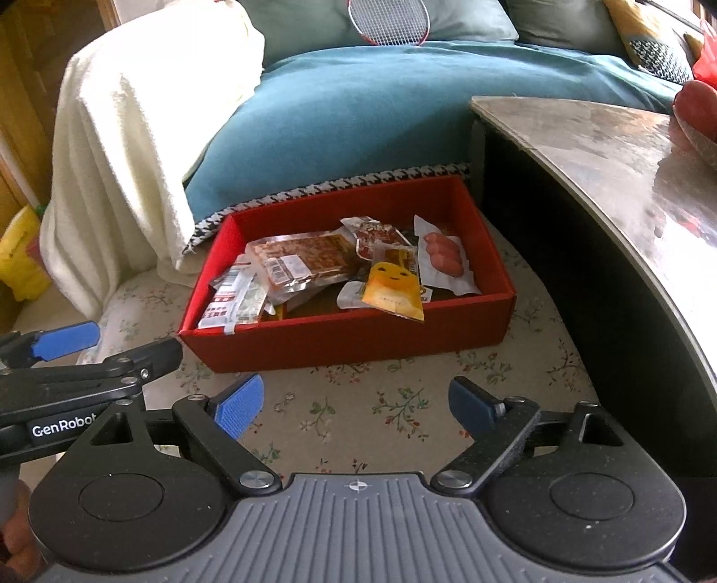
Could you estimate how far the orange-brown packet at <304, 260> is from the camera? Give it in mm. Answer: About 318 millimetres.
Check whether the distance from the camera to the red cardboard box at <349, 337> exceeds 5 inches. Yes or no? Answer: Yes.
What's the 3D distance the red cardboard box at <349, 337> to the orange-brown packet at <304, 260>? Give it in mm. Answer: About 96 millimetres.
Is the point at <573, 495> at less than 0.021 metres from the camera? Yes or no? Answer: No.
